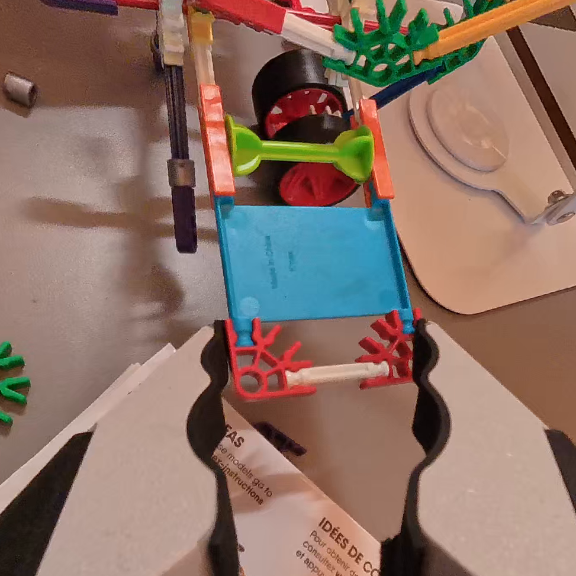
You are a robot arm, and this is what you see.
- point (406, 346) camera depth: 14 cm
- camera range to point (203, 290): 21 cm
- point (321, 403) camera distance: 20 cm
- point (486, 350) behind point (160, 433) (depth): 16 cm
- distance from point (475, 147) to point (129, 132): 20 cm
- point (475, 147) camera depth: 31 cm
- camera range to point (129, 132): 23 cm
